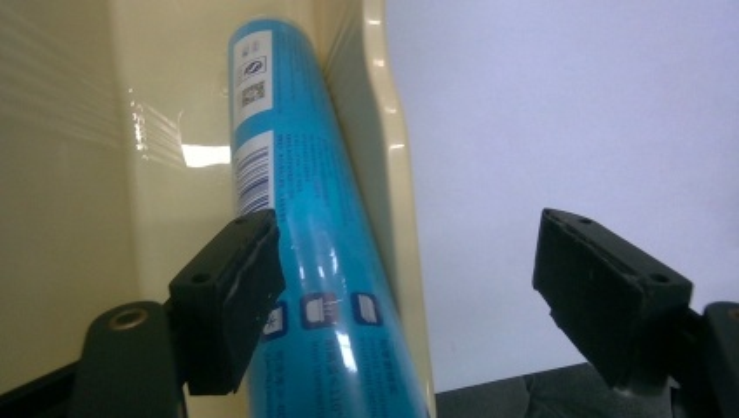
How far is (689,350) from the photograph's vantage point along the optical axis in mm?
64

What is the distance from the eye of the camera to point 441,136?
314 millimetres

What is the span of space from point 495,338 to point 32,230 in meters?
0.328

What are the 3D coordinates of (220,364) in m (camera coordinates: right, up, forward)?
(-0.028, -0.029, 0.071)

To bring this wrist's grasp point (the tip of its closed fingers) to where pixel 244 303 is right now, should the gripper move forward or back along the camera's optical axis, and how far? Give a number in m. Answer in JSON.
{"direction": "back", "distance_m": 0.036}

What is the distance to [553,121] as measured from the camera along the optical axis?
33.7cm

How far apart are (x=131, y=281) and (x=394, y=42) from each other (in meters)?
0.263

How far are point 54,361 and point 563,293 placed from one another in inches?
9.03

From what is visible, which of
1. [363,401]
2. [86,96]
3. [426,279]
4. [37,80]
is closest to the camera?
[363,401]

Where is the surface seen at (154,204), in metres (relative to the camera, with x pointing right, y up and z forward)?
(-0.153, 0.003, 0.268)

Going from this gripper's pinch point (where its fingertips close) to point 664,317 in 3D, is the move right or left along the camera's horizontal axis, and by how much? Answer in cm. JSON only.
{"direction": "right", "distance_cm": 4.3}

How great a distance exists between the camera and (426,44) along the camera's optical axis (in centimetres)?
30.9

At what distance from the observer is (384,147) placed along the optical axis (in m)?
0.148

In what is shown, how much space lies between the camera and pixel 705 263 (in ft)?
1.242

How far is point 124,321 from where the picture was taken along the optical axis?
0.064 m

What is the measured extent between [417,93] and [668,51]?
26.1 cm

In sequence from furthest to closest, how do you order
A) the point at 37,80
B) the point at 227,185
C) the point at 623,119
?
the point at 623,119, the point at 227,185, the point at 37,80

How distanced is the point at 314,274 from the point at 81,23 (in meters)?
0.228

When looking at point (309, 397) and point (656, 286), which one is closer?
point (656, 286)

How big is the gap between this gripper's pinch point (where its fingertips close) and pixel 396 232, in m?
0.033

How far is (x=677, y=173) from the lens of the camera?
368mm

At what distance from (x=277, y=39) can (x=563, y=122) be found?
0.258 m

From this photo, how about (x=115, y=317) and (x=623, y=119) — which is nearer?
(x=115, y=317)

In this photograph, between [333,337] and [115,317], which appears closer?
[115,317]

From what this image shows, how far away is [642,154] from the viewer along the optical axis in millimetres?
359

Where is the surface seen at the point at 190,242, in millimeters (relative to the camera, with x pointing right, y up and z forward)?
(-130, -24, 274)

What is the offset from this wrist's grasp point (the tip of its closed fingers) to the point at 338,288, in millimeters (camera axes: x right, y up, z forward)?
(-20, -20, 16)
